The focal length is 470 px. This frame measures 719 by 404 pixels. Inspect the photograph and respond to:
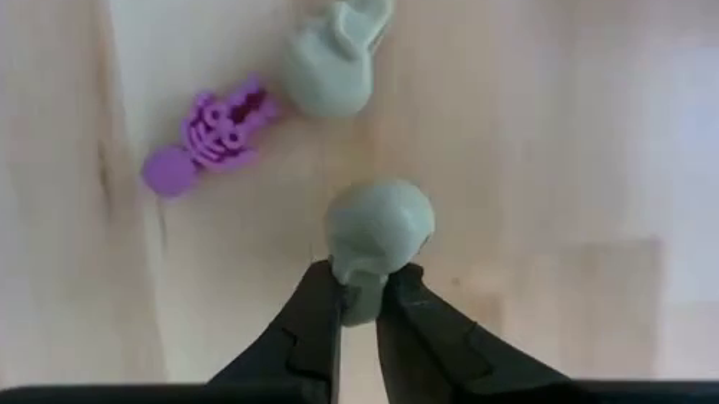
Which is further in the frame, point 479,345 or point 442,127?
point 442,127

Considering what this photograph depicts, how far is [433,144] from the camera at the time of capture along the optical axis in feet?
0.38

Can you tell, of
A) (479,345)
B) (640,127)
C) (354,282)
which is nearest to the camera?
(479,345)

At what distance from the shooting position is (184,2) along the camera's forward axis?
0.10 m

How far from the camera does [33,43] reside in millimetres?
103

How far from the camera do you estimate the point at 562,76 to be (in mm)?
117

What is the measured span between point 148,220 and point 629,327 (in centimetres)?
12.8

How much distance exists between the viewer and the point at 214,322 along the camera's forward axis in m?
0.12

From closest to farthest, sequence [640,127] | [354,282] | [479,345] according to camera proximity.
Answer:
[479,345], [354,282], [640,127]

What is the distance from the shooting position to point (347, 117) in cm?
11.3

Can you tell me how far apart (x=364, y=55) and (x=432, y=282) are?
5.9 centimetres

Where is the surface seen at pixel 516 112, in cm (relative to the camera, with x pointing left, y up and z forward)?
(-3.8, 2.2, 11.7)

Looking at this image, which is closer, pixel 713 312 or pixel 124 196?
pixel 124 196

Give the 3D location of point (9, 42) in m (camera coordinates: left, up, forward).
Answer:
(0.081, 0.037, 0.102)

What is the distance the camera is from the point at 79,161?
0.11m

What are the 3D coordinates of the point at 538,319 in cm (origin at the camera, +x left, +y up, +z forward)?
(-4.7, -3.1, 12.6)

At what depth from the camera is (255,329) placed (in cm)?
11.8

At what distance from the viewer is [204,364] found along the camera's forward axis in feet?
0.39

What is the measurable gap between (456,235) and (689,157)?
62mm

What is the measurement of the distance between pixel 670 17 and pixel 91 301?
0.519ft

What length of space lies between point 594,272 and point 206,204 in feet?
0.33

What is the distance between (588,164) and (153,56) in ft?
0.36

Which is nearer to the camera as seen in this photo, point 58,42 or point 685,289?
point 58,42
